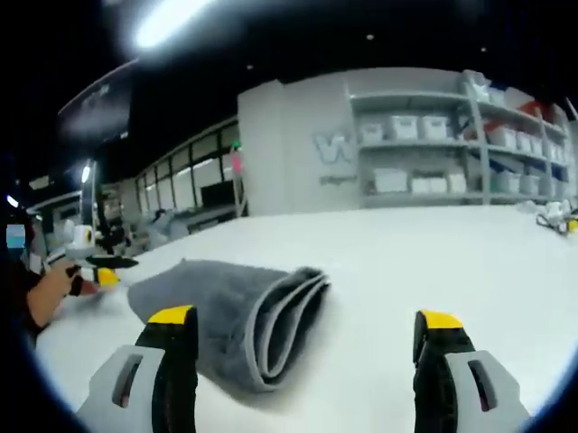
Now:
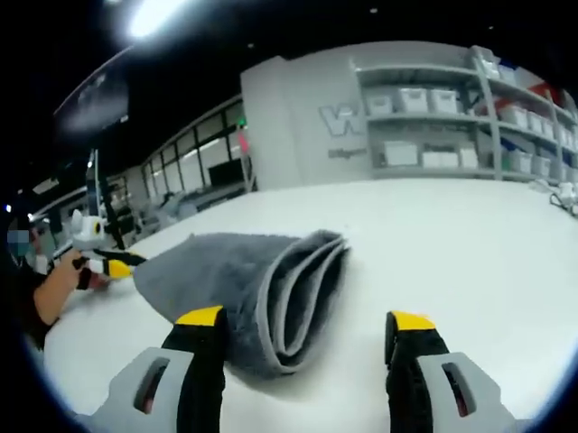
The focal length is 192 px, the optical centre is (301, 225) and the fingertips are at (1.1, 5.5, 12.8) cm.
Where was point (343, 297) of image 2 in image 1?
[322, 327]
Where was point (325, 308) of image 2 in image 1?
[303, 339]
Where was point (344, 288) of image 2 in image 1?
[323, 319]
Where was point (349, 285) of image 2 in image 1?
[327, 317]
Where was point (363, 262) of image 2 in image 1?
[343, 294]
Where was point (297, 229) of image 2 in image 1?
[283, 260]
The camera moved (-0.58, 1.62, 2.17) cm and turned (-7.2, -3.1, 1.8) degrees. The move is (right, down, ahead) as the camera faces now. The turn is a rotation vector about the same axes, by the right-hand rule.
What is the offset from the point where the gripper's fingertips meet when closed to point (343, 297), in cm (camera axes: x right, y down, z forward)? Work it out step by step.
Same point in image 1: (322, 327)
Lens distortion: too large to triangulate
Depth by eye ≈ 17.8 cm
Right of the camera ≈ 4.2 cm
Down from the camera ≈ 7.1 cm
From the fingertips = (right, down, depth) − fingertips = (4.2, 7.1, 17.8) − (1.1, 5.5, 12.8) = (3.1, 1.6, 5.0) cm
Between the fingers? no
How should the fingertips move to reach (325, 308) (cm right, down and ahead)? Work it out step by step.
Same point in image 1: (303, 339)
Lens distortion: too large to triangulate
Depth by eye ≈ 14.4 cm
Right of the camera ≈ 1.9 cm
Down from the camera ≈ 6.7 cm
From the fingertips = (right, down, depth) − fingertips = (1.9, 6.7, 14.4) − (1.1, 5.5, 12.8) = (0.8, 1.2, 1.6) cm
Between the fingers? no
